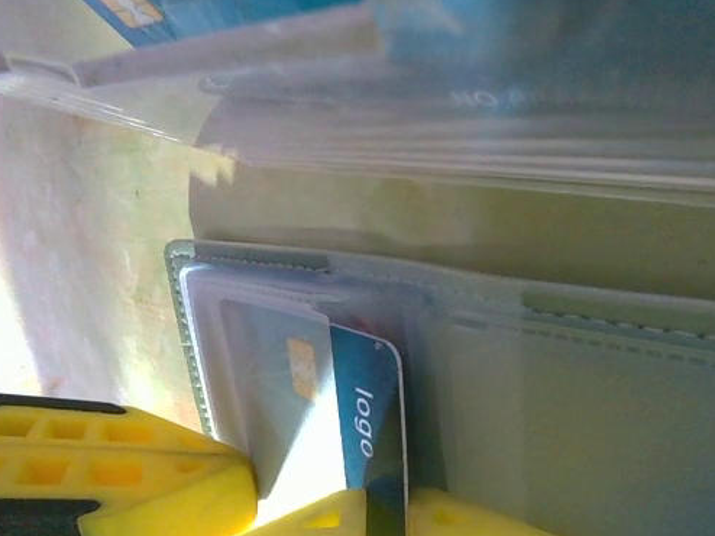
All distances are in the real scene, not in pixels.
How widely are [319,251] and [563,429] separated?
2.12 inches

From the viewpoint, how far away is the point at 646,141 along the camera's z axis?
5.8 cm

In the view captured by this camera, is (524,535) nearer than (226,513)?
Yes

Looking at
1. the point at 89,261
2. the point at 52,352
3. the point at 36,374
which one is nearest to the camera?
the point at 89,261

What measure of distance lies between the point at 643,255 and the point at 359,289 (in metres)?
0.042

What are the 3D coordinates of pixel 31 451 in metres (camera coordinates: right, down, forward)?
(-0.065, 0.036, 0.112)

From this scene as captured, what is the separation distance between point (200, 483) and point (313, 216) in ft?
0.189

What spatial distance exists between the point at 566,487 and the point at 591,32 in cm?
6.1

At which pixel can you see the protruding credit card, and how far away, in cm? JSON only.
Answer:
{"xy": [371, 410], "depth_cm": 8.6}

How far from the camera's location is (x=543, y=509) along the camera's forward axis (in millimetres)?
82

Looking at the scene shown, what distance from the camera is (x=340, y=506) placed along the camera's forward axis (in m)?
0.081

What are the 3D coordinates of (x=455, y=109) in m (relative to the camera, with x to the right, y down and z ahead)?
(0.012, -0.020, 0.071)

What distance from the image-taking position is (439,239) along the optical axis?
8.6 cm

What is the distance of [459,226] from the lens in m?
0.082

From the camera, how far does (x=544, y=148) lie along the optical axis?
6.7cm

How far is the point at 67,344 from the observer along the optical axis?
0.267 metres

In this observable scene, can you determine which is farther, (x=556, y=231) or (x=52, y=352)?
(x=52, y=352)

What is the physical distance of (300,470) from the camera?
0.354 ft
